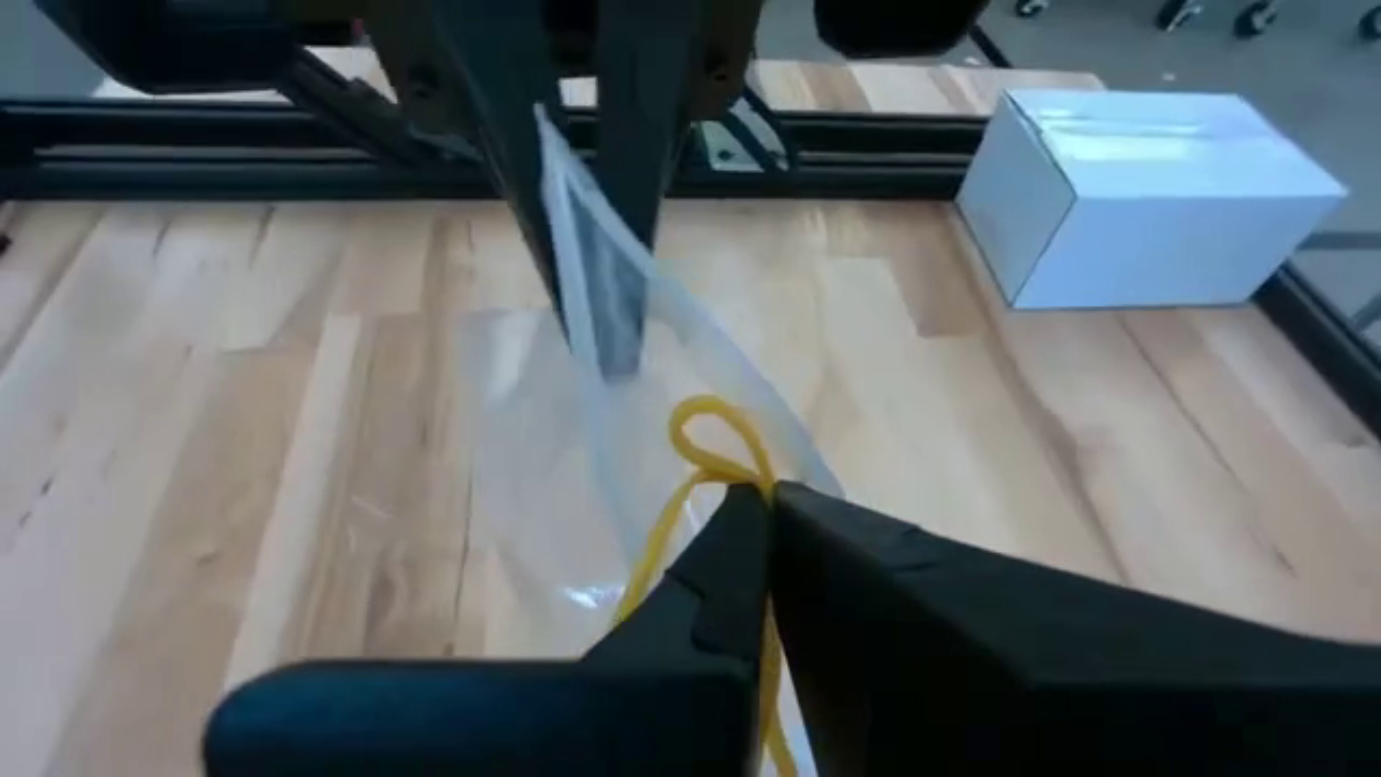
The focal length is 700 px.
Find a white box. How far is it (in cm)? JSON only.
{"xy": [1144, 197], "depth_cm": 34.7}
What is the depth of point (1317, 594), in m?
0.301
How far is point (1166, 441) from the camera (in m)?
0.349
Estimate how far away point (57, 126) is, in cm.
39.4
